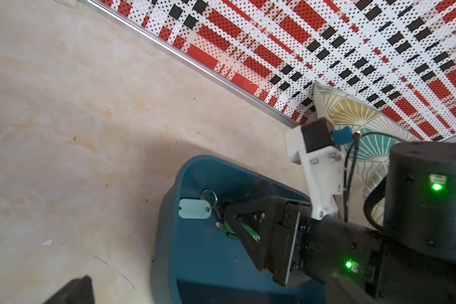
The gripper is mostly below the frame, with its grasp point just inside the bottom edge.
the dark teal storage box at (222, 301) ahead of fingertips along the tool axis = 118 mm
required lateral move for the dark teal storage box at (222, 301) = Right
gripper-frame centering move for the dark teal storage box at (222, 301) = 17 mm right, then 184 mm down
